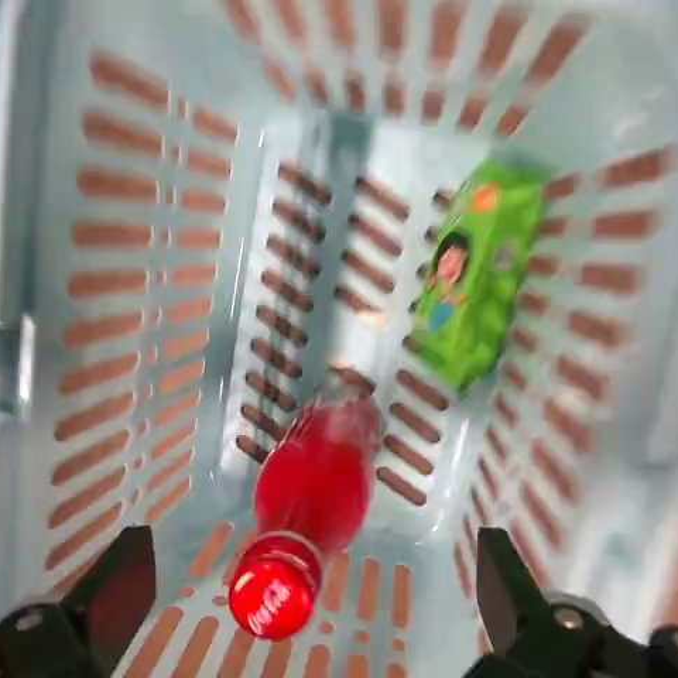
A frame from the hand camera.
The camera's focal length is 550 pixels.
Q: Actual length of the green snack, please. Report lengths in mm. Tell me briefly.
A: It comes to about 120 mm.
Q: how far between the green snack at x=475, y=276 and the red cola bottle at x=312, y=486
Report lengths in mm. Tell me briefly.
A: Roughly 139 mm in a straight line.
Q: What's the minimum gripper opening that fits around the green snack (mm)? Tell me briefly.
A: Around 50 mm across.
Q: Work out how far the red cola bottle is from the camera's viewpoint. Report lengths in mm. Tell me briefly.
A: The camera is 201 mm from the red cola bottle.
